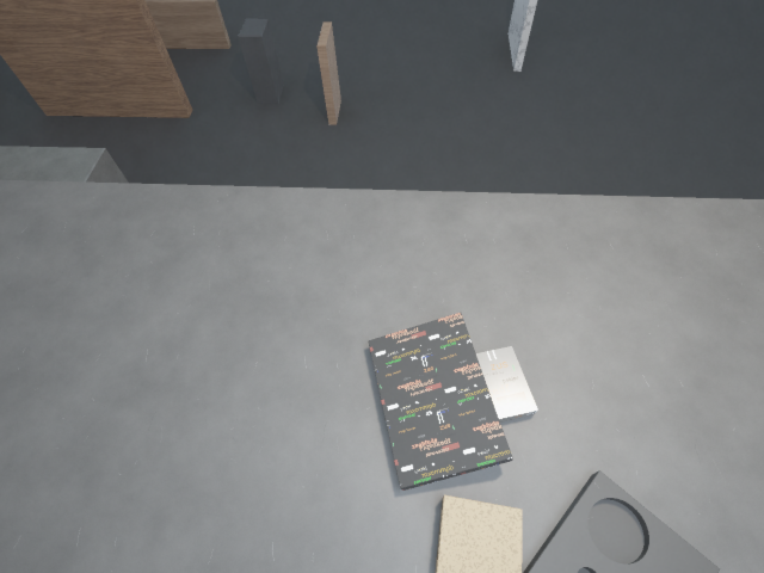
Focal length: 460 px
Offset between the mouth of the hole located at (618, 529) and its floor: 0.010 m
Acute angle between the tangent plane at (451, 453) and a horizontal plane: 12°
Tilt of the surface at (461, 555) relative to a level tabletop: 0°
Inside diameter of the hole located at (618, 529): 0.048 m
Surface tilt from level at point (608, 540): 0°
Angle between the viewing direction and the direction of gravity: 33°
